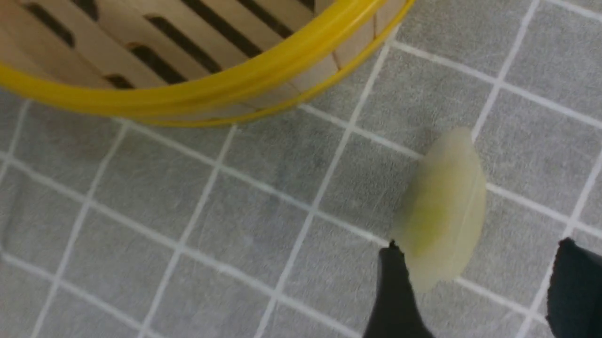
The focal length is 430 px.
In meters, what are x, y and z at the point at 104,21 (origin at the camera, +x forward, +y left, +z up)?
(0.177, 0.085, 0.064)

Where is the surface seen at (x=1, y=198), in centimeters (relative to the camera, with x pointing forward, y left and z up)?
(22.0, 15.9, -1.1)

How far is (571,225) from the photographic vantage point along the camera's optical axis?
174mm

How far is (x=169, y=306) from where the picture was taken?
0.203 metres

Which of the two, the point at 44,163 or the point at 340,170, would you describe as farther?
the point at 44,163

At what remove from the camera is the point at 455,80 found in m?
0.183

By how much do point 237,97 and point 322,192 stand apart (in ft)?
0.244

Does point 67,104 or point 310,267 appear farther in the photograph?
point 310,267

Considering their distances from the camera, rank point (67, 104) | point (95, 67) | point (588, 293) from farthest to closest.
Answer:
1. point (95, 67)
2. point (67, 104)
3. point (588, 293)

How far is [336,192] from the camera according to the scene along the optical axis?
0.190 meters

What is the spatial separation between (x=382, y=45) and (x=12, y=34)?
0.156m

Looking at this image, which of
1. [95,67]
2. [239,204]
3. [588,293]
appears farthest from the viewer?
[239,204]

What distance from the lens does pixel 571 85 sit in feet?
0.575

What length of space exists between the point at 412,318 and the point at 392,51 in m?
0.136

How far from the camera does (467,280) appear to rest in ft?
0.590

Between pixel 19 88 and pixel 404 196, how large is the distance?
0.150 meters

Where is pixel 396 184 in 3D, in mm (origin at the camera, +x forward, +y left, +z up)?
(186, -38, -4)

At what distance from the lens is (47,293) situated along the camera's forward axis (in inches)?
8.46

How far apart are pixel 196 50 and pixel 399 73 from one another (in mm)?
87

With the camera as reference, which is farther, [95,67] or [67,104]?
[95,67]

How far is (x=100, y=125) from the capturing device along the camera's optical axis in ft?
0.694

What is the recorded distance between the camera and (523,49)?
0.588 feet

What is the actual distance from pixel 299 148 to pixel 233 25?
59mm
